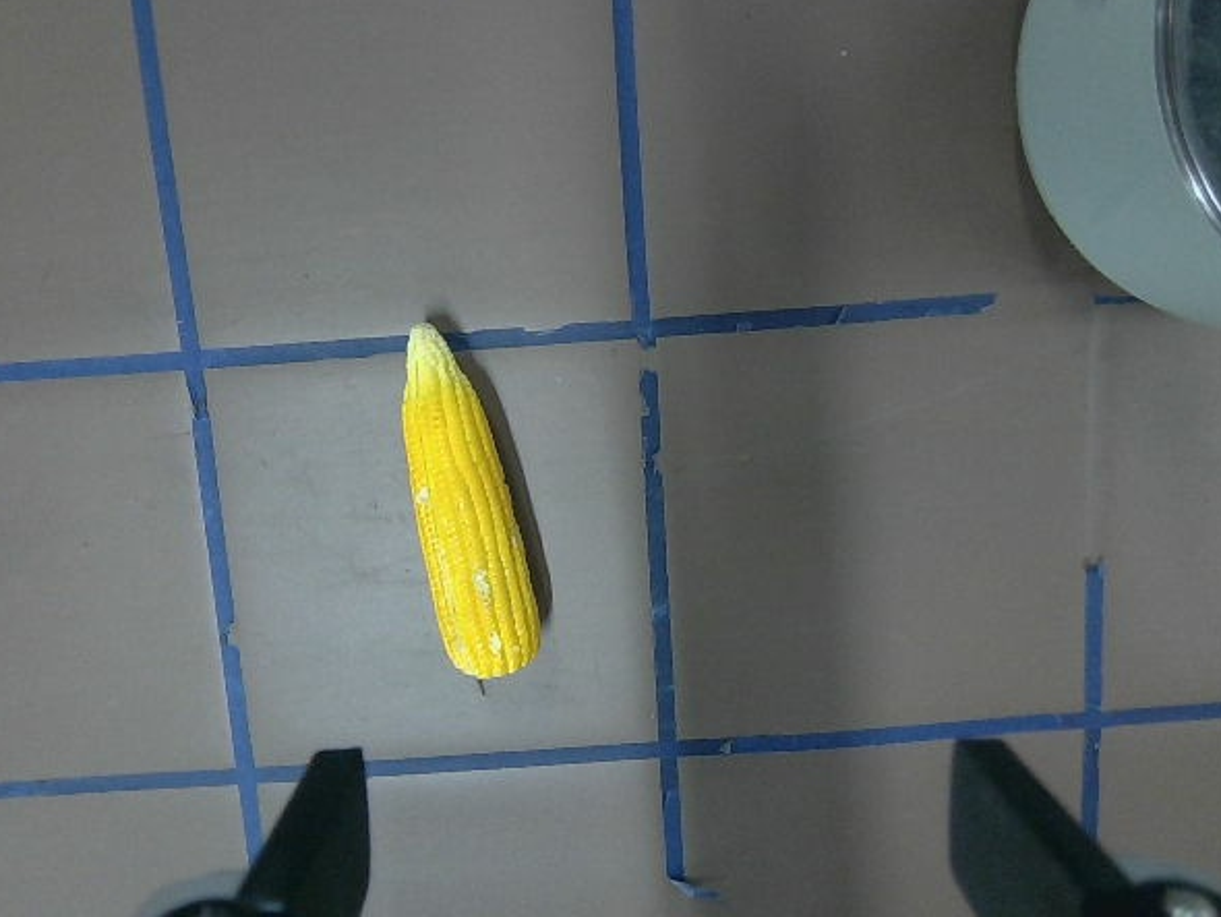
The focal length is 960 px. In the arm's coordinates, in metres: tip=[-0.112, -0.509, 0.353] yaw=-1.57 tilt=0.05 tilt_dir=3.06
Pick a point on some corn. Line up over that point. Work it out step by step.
Corn: at (472, 545)
Spot straight below the gripper: (603, 425)
Offset right in the picture ~ -0.069 m
Offset up in the picture ~ -0.058 m
Picture right, in the arm's axes = (cos(yaw), sin(yaw)) = (cos(-1.57), sin(-1.57)) = (0.001, -1.000)
Picture up, in the arm's axes = (-sin(yaw), cos(yaw)) = (1.000, 0.001)
Move = offset right * picture right + offset up * picture up = -0.069 * (0.001, -1.000) + (-0.058) * (1.000, 0.001) = (-0.058, 0.069) m
Goal = tip + move = (-0.112, -0.509) + (-0.058, 0.069) = (-0.170, -0.440) m
Length of the move = sqrt((-0.058)**2 + 0.069**2) = 0.090 m
Lined up to begin with (within 0.02 m)? 0.090 >= 0.02, so no
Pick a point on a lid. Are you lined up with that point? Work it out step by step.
Lid: at (1195, 32)
Spot straight below the gripper: (603, 425)
Offset right in the picture ~ 0.226 m
Offset up in the picture ~ 0.172 m
Picture right, in the arm's axes = (cos(yaw), sin(yaw)) = (cos(-1.57), sin(-1.57)) = (0.001, -1.000)
Picture up, in the arm's axes = (-sin(yaw), cos(yaw)) = (1.000, 0.001)
Move = offset right * picture right + offset up * picture up = 0.226 * (0.001, -1.000) + 0.172 * (1.000, 0.001) = (0.172, -0.226) m
Goal = tip + move = (-0.112, -0.509) + (0.172, -0.226) = (0.060, -0.735) m
Length of the move = sqrt(0.172**2 + (-0.226)**2) = 0.284 m
Lined up (within 0.02 m)? 0.284 >= 0.02, so no
